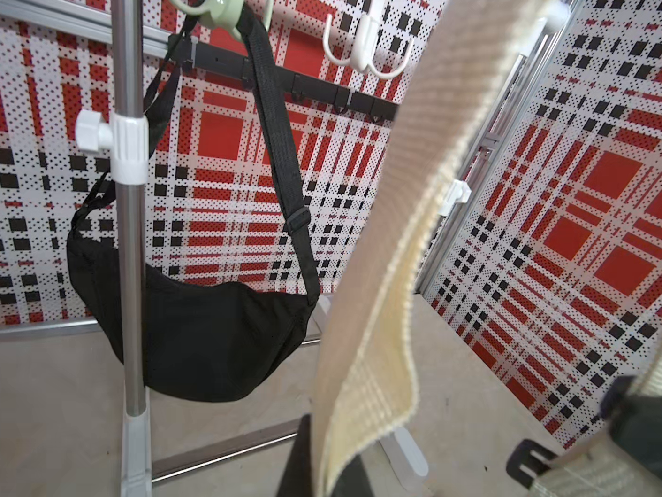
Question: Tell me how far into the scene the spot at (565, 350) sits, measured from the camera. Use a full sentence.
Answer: The camera is separated from the spot at (565, 350) by 72.9 cm.

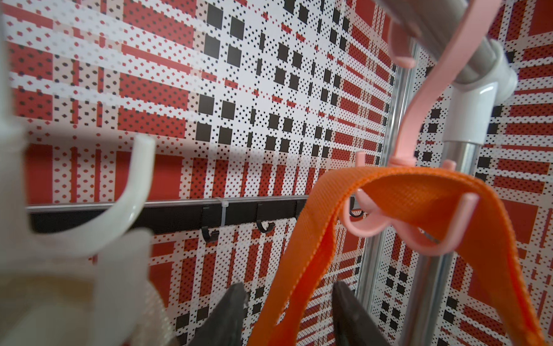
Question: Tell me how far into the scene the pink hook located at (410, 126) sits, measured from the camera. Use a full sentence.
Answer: The camera is separated from the pink hook located at (410, 126) by 9.4 cm.

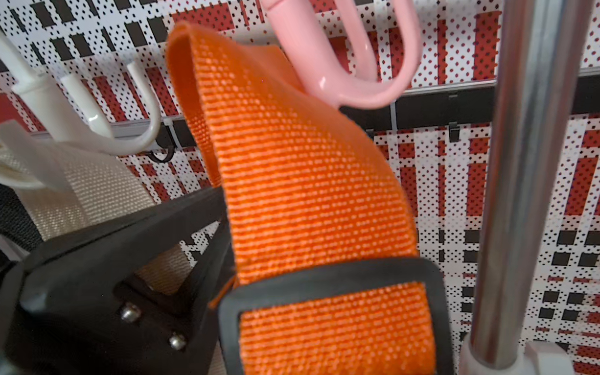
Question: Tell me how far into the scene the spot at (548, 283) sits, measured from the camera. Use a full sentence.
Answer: The camera is separated from the spot at (548, 283) by 39.7 cm.

